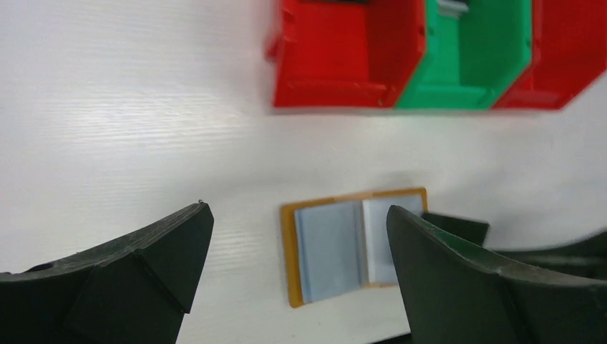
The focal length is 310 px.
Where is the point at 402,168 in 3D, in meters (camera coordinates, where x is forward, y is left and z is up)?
(0.345, -0.105, 0.008)

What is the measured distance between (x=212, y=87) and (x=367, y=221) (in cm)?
20.0

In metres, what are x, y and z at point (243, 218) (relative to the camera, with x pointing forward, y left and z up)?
(0.290, 0.060, -0.040)

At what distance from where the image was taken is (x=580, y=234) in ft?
1.484

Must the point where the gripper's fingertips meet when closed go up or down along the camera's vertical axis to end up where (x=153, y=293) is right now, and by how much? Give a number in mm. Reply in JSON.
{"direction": "down", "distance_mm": 20}

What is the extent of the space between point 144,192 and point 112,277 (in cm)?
20.5

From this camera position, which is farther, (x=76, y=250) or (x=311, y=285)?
(x=311, y=285)

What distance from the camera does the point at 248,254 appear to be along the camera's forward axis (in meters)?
0.294

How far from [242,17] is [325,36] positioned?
8.0cm

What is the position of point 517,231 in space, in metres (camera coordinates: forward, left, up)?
(0.409, -0.279, -0.074)

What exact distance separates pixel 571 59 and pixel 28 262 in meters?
0.558

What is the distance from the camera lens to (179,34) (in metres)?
0.263

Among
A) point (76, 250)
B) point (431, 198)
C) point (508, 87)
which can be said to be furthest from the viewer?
point (431, 198)

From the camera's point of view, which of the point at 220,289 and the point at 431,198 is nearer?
the point at 220,289

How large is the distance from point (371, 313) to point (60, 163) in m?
0.327

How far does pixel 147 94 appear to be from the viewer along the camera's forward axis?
0.258 metres

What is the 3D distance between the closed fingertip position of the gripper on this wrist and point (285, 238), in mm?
159

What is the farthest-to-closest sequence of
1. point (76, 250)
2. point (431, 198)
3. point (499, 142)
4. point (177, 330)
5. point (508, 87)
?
1. point (499, 142)
2. point (431, 198)
3. point (508, 87)
4. point (76, 250)
5. point (177, 330)

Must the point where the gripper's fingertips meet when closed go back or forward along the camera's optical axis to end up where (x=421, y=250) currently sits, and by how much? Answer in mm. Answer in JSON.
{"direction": "back", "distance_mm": 46}

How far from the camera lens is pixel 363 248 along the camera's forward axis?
32.6cm

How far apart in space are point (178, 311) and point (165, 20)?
0.242 meters

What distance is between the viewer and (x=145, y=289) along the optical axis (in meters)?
0.092

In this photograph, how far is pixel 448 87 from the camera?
0.993 feet

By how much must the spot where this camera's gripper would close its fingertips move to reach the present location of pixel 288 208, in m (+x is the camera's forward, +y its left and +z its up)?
(0.152, 0.014, -0.016)

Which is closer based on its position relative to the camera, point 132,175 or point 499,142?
point 132,175

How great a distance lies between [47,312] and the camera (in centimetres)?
5.8

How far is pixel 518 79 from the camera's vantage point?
306mm
